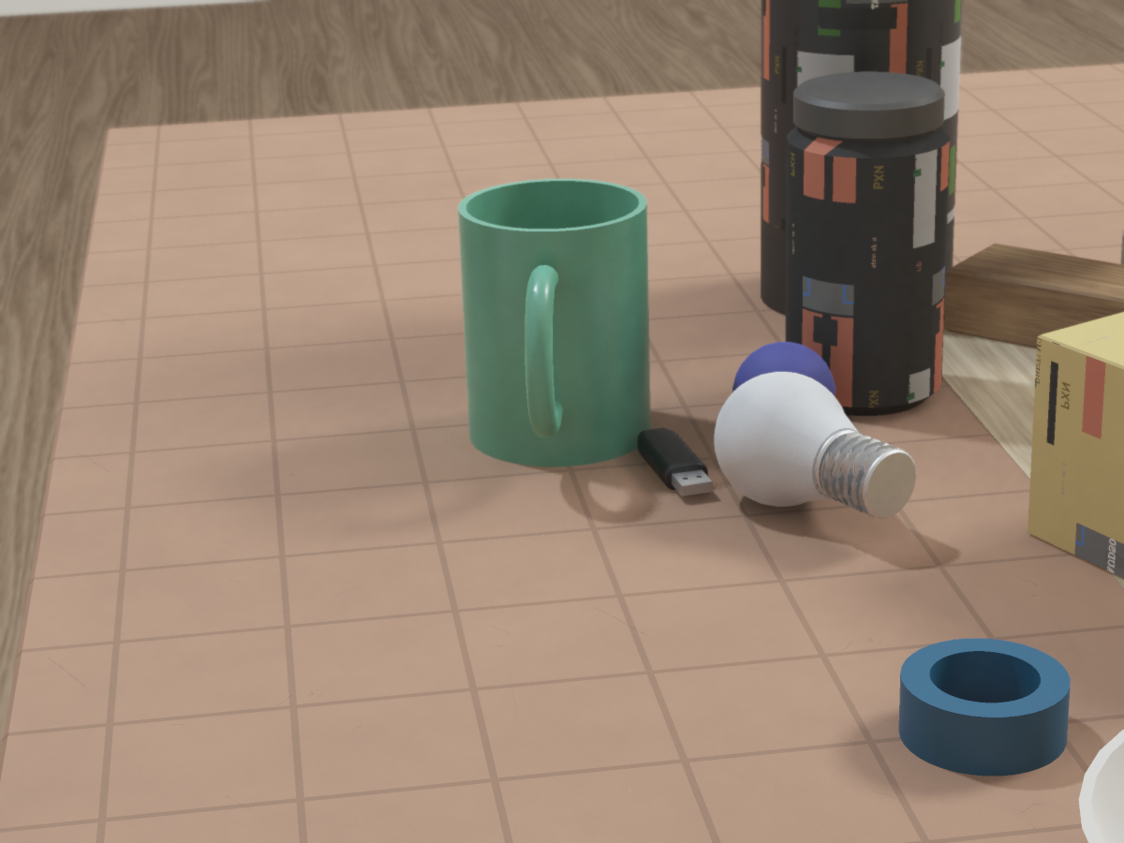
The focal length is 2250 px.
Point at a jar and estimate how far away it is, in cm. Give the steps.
Position in the image: (869, 235)
Edge pixels: (864, 415), (869, 72)
Apparent size = sqrt((869 - 864)^2 + (415 - 72)^2) = 343 px
Actual size: about 13.6 cm
Depth = focal length * actual size / apparent size = 2250 * 13.6 / 343 = 89.2 cm
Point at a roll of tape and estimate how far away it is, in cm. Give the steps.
Position in the image: (983, 726)
Edge pixels: (899, 702), (1068, 712)
Apparent size = sqrt((1068 - 899)^2 + (712 - 702)^2) = 169 px
Actual size: about 4.8 cm
Depth = focal length * actual size / apparent size = 2250 * 4.8 / 169 = 63.9 cm
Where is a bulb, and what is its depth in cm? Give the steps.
Position in the image: (806, 449)
Edge pixels: (714, 431), (910, 454)
Apparent size = sqrt((910 - 714)^2 + (454 - 431)^2) = 197 px
Actual size: about 7.4 cm
Depth = focal length * actual size / apparent size = 2250 * 7.4 / 197 = 84.5 cm
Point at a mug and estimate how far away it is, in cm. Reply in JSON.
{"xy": [555, 320], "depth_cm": 84.2}
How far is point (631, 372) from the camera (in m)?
0.864
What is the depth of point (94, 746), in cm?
67.3
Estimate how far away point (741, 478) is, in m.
0.805
